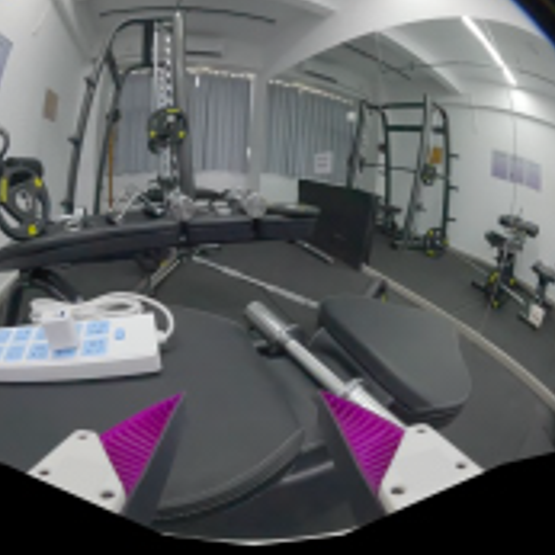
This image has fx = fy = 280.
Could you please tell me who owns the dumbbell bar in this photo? I'm sorry, but the photo can't tell me who owns it.
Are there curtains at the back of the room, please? Yes, there are.
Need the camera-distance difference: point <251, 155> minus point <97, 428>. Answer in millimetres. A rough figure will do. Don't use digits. four thousand one hundred eighty-seven millimetres
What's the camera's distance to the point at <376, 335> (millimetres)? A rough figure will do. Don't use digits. four hundred fifty-three millimetres
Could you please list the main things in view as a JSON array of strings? ["white power strip with a cable", "metal dumbbell bar", "black padded benches", "weight machine", "weight plates", "grey curtains", "large wall mirror", "papers on the wall", "ceiling light", "gripper fingers with magenta ridges"]
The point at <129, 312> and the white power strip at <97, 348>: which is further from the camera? the point at <129, 312>
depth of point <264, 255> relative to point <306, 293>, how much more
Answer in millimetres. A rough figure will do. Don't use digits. seven hundred thirty-one millimetres
